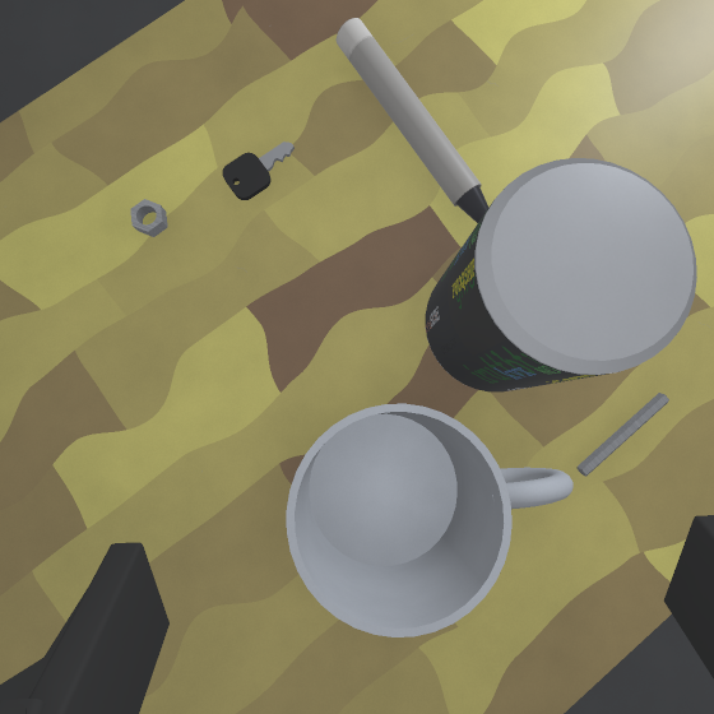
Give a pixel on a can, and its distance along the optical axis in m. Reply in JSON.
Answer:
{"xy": [564, 279], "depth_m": 0.158}

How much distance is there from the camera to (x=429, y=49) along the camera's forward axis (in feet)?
0.944

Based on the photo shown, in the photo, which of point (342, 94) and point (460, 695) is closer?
point (460, 695)

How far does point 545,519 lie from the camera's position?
25.5cm

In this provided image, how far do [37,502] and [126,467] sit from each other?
0.047 metres

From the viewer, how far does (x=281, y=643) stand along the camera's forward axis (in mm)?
244

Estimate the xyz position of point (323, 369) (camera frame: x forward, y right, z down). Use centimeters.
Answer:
(26.2, -1.8, 0.6)

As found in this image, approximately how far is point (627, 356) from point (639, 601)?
0.554 feet

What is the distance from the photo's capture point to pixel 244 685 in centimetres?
24.2

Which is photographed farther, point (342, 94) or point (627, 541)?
point (342, 94)

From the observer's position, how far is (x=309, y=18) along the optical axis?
28.8 centimetres

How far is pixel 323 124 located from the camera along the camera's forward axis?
28.0cm

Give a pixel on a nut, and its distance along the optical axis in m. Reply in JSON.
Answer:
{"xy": [143, 212], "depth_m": 0.267}

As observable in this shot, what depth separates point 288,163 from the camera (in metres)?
0.276

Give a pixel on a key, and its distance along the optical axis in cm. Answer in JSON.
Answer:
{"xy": [254, 171], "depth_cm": 27.1}

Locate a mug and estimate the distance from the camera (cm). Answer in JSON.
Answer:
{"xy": [406, 518], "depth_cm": 25.0}

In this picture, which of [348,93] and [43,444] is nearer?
[43,444]

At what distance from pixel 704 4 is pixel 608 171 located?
23.8cm

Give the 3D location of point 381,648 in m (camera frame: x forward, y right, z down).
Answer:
(0.245, 0.012, 0.145)

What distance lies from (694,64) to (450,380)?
24.0 cm

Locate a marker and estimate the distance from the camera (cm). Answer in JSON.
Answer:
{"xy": [412, 119], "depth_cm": 26.4}

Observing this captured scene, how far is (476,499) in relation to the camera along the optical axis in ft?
0.708
